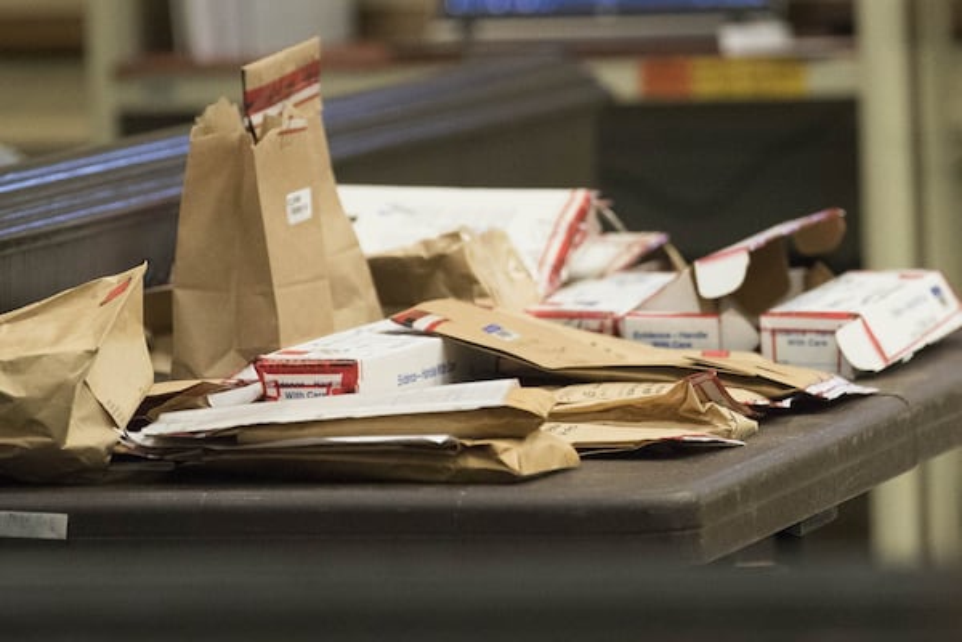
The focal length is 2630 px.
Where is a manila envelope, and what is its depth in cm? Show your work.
Location: (603, 350)
Edge pixels: (392, 318), (844, 386)
Apparent size = √((844 − 392)² + (386 − 318)²) = 457 px
Physical size ≈ 38.1 cm
Depth = focal length × physical size ÷ apparent size = 2630 × 38.1 ÷ 457 = 219.3 cm
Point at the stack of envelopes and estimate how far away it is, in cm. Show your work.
Location: (372, 434)
Edge pixels: (125, 440), (571, 446)
Apparent size = √((571 − 125)² + (446 − 440)²) = 446 px
Physical size ≈ 33.2 cm
Depth = focal length × physical size ÷ apparent size = 2630 × 33.2 ÷ 446 = 195.8 cm
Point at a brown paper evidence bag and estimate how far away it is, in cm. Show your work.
Location: (265, 228)
Edge pixels: (242, 366), (281, 52)
Apparent size = √((281 − 242)² + (366 − 52)²) = 316 px
Physical size ≈ 26.8 cm
Depth = focal length × physical size ÷ apparent size = 2630 × 26.8 ÷ 316 = 223.1 cm
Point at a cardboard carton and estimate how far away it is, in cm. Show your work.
Location: (363, 363)
Edge pixels: (257, 371), (478, 355)
Apparent size = √((478 − 257)² + (371 − 355)²) = 222 px
Physical size ≈ 17.6 cm
Depth = focal length × physical size ÷ apparent size = 2630 × 17.6 ÷ 222 = 208.5 cm
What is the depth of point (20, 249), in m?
2.275
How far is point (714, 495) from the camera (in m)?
1.876
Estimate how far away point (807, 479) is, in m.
2.011
